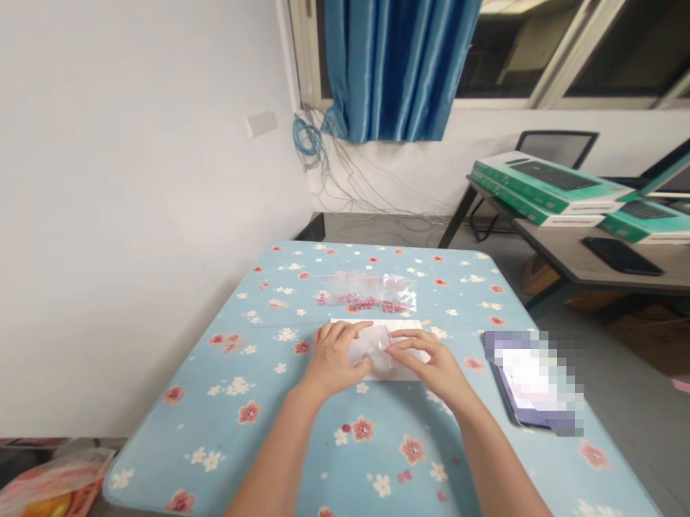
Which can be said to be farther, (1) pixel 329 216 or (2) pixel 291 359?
(1) pixel 329 216

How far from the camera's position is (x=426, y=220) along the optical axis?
206.3cm

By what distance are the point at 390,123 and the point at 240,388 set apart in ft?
5.992

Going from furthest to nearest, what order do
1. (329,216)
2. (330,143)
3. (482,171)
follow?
(329,216) > (330,143) > (482,171)

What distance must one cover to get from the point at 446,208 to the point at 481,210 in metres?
0.277

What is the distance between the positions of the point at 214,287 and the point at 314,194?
1523mm

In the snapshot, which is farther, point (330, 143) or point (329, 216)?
point (329, 216)

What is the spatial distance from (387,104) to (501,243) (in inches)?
54.99

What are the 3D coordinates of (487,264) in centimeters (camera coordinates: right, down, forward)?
(35.3, 2.1, 57.4)

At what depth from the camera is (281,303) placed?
471mm

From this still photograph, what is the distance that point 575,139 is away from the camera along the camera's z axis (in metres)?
1.479

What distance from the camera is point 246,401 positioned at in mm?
319

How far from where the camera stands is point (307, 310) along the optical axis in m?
0.453

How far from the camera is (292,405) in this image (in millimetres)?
277

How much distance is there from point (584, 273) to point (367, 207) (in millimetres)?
1766

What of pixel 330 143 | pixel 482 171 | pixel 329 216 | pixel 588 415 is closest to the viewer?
pixel 588 415

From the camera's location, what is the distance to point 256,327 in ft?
1.376

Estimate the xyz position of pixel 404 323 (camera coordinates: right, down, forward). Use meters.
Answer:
(0.110, 0.161, 0.428)

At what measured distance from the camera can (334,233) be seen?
191.0 centimetres

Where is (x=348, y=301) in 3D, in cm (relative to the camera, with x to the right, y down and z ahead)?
(0.8, 11.6, 46.4)

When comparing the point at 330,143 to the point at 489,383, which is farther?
the point at 330,143

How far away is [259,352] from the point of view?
380 mm

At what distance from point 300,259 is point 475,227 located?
1.842m
